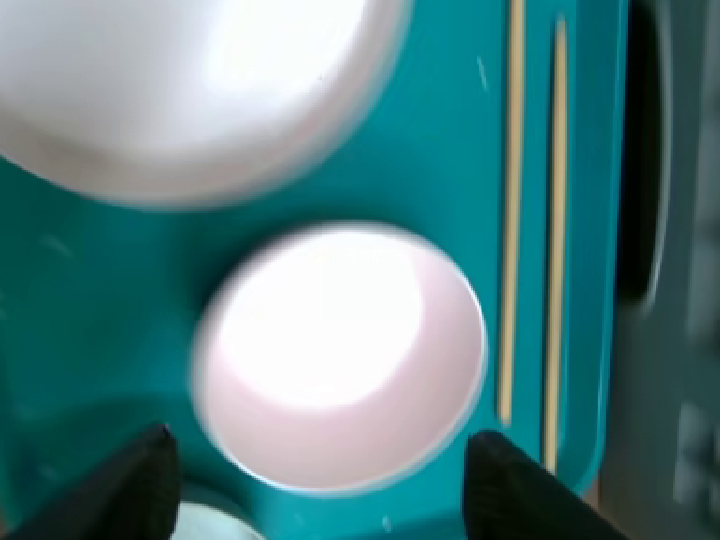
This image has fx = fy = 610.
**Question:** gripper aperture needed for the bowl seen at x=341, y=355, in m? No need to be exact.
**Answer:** 0.12 m

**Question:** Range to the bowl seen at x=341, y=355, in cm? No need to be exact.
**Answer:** 29 cm

